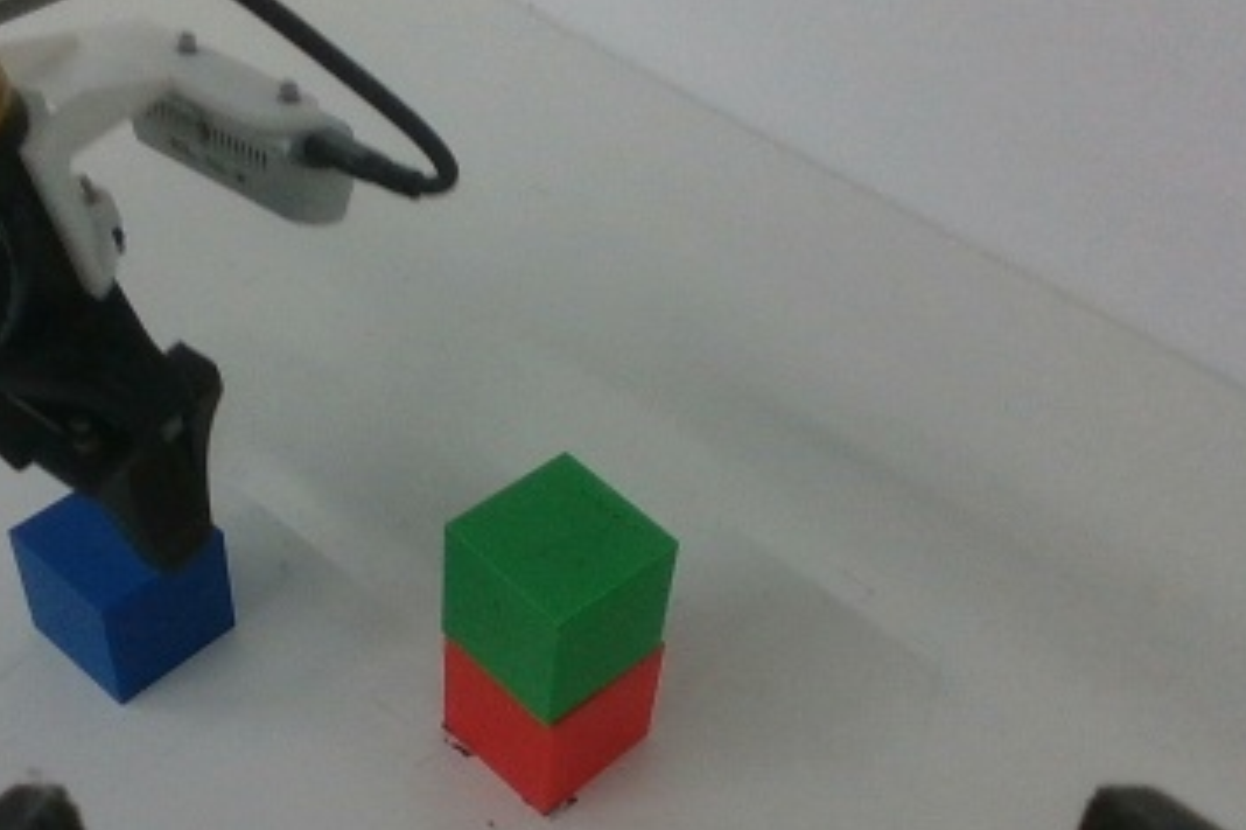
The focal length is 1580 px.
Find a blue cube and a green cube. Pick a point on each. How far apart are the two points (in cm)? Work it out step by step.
Blue cube: pixel (131, 614), depth ≈ 51.4 cm
Green cube: pixel (558, 555), depth ≈ 45.9 cm
Offset in the image plane ≈ 13.8 cm
Depth offset = 51.4 − 45.9 = 5.5 cm
Total distance = √(offset in the image plane² + depth offset²) = √(13.8² + 5.5²) = 14.9 cm
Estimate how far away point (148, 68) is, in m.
0.438
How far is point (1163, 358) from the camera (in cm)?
68.6
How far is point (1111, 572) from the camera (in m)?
0.602
